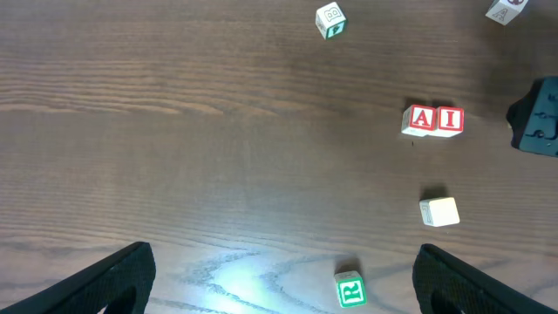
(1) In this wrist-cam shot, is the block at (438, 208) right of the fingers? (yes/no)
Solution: Yes
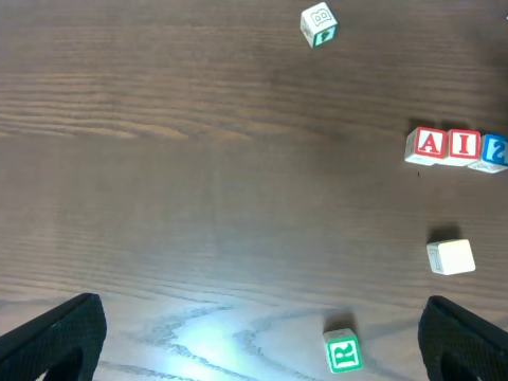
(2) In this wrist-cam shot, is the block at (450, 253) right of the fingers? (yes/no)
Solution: Yes
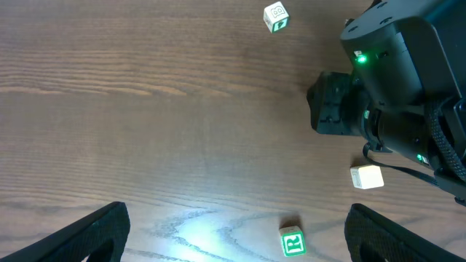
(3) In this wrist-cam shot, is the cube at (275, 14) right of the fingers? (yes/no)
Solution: Yes
